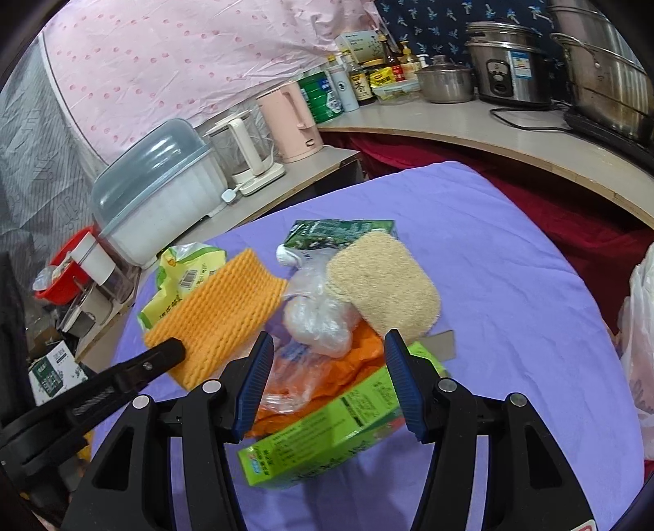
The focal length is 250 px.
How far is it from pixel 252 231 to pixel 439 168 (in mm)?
331

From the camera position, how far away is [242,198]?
647 millimetres

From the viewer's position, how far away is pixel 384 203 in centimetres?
34.4

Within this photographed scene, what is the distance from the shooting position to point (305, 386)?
0.17 metres

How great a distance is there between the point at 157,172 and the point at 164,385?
21.24 inches

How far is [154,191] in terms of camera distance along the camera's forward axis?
48.9 centimetres

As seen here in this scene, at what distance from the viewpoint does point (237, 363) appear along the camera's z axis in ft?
0.30

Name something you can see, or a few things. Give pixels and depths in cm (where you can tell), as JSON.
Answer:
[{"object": "orange plastic bag", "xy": [327, 379], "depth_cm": 17.6}, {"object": "white plastic bag", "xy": [638, 348]}, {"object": "purple cloth", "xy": [502, 261], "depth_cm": 21.5}, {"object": "dark green packet", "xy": [339, 233], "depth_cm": 24.0}, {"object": "green carton", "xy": [327, 429], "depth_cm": 13.3}, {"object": "clear plastic wad", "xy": [318, 314]}]

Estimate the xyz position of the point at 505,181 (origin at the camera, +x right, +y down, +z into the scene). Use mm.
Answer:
(358, -191, 399)

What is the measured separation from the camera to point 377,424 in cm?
13.2

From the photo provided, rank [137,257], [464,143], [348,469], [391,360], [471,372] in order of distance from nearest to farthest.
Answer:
[391,360] < [348,469] < [471,372] < [464,143] < [137,257]

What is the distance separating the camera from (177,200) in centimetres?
54.5

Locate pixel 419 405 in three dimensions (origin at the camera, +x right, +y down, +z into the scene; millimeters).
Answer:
(29, 42, 70)

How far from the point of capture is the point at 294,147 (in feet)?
2.26

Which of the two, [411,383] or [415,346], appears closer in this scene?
[411,383]

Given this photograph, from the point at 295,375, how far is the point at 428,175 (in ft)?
1.14

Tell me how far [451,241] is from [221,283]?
9.29 inches

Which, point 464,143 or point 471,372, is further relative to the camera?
point 464,143
